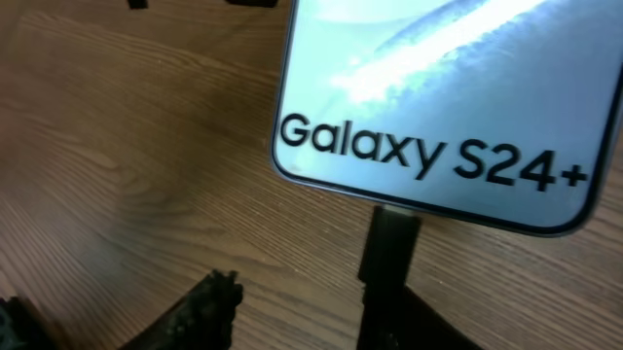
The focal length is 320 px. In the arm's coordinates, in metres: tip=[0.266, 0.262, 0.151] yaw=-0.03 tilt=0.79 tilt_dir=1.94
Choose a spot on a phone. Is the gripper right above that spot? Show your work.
Phone: at (449, 115)
Going straight down, the gripper lands at: (385, 275)
Error right in the picture ≈ 0.043 m
Error up in the picture ≈ 0.040 m
Picture right, in the arm's axes = (cos(yaw), sin(yaw)) = (cos(-0.03), sin(-0.03)) = (1.000, -0.030)
Picture up, in the arm's axes = (-sin(yaw), cos(yaw)) = (0.030, 1.000)
Move = error right × picture right + error up × picture up = 0.043 × (1.000, -0.030) + 0.040 × (0.030, 1.000) = (0.044, 0.039) m
Target = tip + move = (0.266, 0.262) + (0.044, 0.039) = (0.310, 0.301) m
Distance to move = √(0.044² + 0.039²) = 0.059 m
Lined up (within 0.02 m)? 0.059 ≥ 0.02, so no
